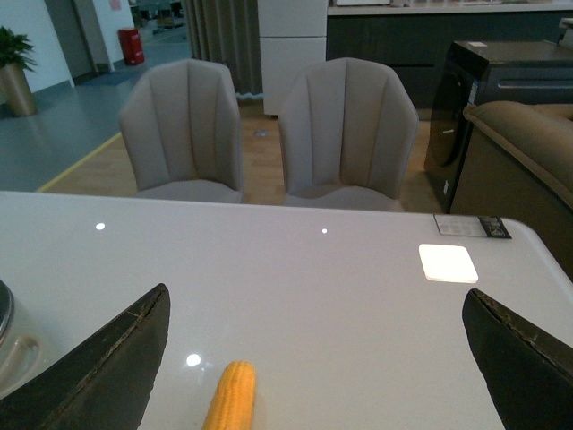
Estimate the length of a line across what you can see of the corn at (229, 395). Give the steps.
Actual span: about 4.4 cm
Edge pixels: (214, 394), (254, 398)
Span in the image = sqrt((254 - 214)^2 + (398 - 394)^2) = 40 px
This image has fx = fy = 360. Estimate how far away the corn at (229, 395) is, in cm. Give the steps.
Depth = focal length * actual span / span in the image = 360 * 4.4 / 40 = 39.6 cm
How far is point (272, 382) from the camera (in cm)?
45.0
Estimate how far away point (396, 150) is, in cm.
116.6
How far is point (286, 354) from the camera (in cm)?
49.0
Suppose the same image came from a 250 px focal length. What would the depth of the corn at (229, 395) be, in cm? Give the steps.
Depth = focal length * actual span / span in the image = 250 * 4.4 / 40 = 27.5 cm
